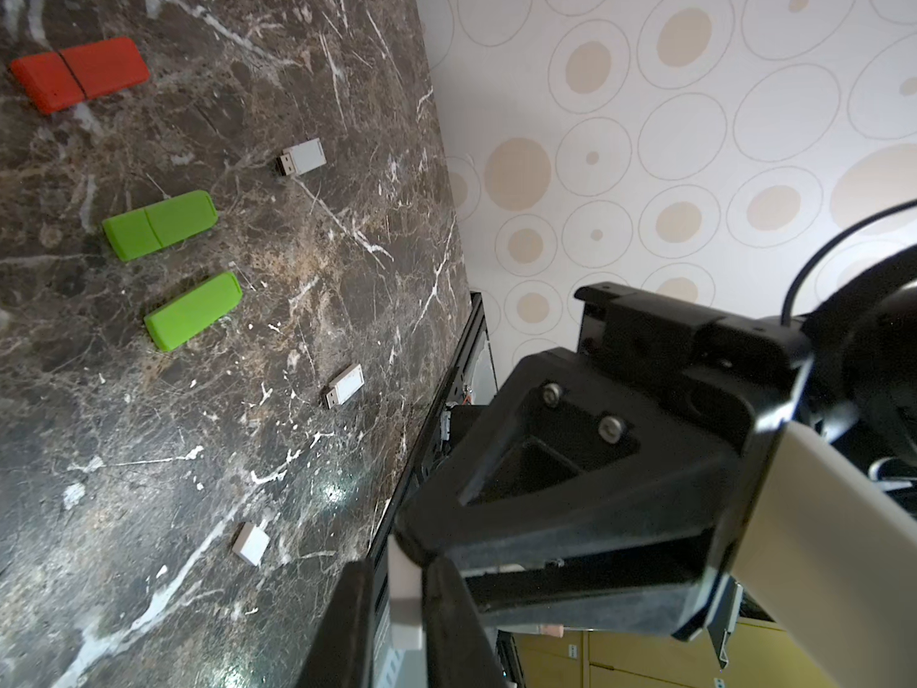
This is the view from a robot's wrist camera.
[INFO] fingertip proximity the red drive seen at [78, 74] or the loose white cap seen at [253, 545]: loose white cap
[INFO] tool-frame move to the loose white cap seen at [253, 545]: left 3.3 inches, down 4.6 inches, forward 4.1 inches
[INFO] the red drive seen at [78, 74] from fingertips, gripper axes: left 5.1 inches, up 4.1 inches, forward 5.4 inches
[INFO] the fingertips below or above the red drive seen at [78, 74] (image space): below
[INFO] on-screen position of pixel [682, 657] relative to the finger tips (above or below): below
